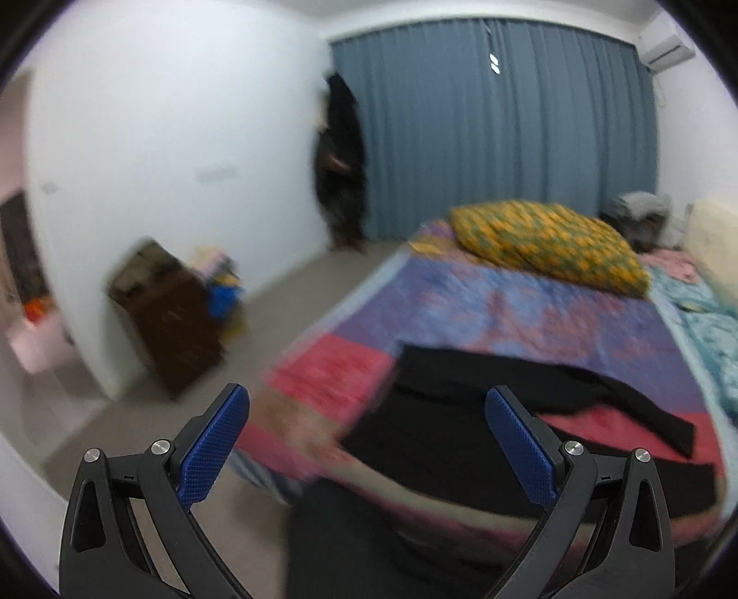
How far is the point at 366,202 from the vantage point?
2.685 m

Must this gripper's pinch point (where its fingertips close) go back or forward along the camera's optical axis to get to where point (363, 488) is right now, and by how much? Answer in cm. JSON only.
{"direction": "forward", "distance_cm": 29.7}

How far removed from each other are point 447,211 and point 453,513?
2624 millimetres

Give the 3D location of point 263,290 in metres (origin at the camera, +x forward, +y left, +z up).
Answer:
(2.242, 0.832, 0.127)

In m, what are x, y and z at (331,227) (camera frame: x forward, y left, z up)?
(2.951, 0.354, 0.825)

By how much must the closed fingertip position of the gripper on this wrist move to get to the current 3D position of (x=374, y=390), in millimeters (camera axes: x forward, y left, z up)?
(501, -22, -159)

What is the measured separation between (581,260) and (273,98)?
2.494 meters

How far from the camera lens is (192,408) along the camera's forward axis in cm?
115.2

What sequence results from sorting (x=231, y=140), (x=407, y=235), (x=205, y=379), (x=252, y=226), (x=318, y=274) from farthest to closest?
1. (x=407, y=235)
2. (x=318, y=274)
3. (x=252, y=226)
4. (x=231, y=140)
5. (x=205, y=379)

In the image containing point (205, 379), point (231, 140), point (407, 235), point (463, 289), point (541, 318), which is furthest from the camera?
point (407, 235)

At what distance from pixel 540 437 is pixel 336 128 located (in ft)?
9.056

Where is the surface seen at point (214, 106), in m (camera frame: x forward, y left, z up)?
(1.442, 1.065, 1.407)

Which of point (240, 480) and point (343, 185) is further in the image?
point (343, 185)

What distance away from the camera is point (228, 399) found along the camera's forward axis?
95 millimetres

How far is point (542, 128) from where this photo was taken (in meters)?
1.769

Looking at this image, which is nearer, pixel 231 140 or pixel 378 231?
pixel 231 140

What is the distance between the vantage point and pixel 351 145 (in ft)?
7.647

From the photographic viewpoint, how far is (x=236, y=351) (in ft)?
5.059

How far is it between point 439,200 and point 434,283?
71.07 inches

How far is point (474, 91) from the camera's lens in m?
1.906

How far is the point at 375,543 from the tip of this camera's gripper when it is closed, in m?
0.320

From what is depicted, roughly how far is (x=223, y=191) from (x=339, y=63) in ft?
6.867

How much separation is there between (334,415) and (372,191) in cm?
274.1

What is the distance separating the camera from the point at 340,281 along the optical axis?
2241mm

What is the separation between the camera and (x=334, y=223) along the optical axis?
9.590 feet

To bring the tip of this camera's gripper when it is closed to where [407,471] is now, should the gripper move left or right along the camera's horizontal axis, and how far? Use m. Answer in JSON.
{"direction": "right", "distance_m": 0.074}
